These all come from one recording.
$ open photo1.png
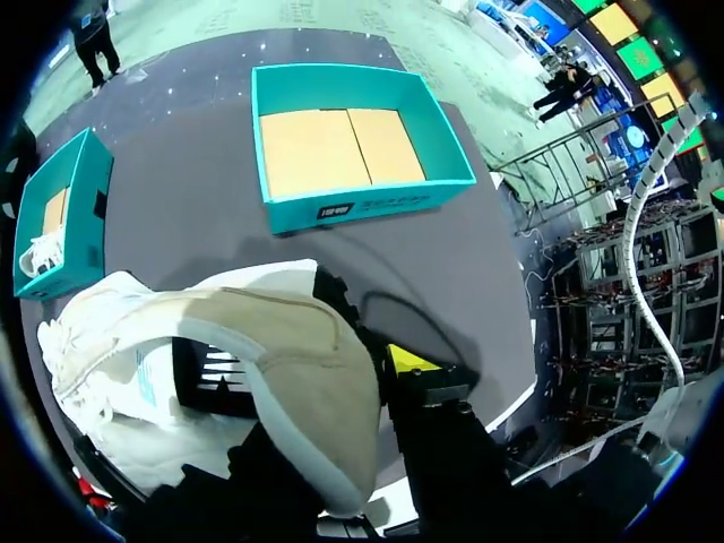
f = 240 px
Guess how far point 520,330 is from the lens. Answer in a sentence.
The distance between the lens and point 520,330 is 22.8 inches.
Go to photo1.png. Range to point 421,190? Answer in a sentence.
The distance between the lens and point 421,190 is 15.0 inches.
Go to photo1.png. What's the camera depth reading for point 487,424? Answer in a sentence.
In camera coordinates, point 487,424 has a depth of 19.3 inches.
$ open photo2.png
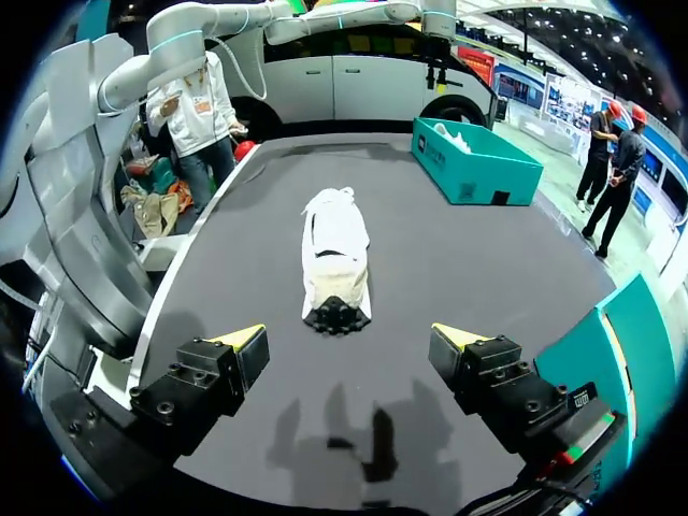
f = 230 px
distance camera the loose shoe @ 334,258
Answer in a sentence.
The photo places the loose shoe @ 334,258 at a depth of 9.4 inches.
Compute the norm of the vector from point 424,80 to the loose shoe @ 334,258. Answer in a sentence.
The estimated distance from the loose shoe @ 334,258 to point 424,80 is 108.9 inches.
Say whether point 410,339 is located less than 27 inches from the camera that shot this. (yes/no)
yes
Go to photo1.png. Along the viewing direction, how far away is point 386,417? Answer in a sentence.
The z-distance from the camera to point 386,417 is 15.9 inches.
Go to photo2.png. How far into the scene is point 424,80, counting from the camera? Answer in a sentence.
Looking through the camera, point 424,80 is about 78.8 inches away.
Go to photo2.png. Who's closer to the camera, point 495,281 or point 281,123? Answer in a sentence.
Of point 495,281 and point 281,123, nearest the camera position is point 495,281.
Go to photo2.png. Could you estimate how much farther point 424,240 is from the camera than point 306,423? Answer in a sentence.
Relative to the camera, point 424,240 is deeper than point 306,423 by 8.7 inches.
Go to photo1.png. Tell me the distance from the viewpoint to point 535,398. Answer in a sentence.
Point 535,398 appears at a camera distance of 63.2 inches.
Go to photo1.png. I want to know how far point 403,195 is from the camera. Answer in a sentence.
The camera is separated from point 403,195 by 15.0 inches.
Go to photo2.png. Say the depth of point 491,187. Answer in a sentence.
The distance from the camera to point 491,187 comes out to 18.8 inches.
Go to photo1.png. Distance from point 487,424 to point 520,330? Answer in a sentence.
The estimated distance from point 487,424 to point 520,330 is 11.5 inches.
